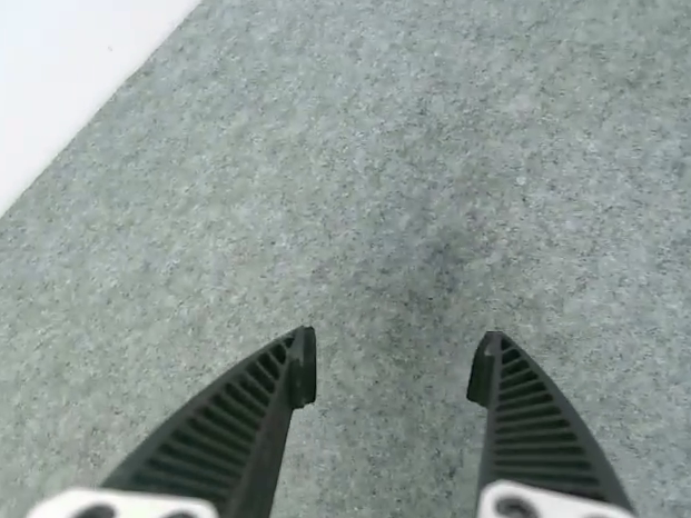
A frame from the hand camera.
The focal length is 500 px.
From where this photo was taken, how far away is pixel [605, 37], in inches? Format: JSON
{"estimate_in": 11.0}
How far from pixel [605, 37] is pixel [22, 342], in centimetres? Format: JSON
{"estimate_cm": 38.8}
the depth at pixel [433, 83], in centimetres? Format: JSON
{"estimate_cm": 30.4}
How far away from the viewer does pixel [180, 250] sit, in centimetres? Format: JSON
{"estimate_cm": 30.8}
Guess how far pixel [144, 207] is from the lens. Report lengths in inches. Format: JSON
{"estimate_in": 13.1}
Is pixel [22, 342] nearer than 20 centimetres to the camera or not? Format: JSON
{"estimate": false}
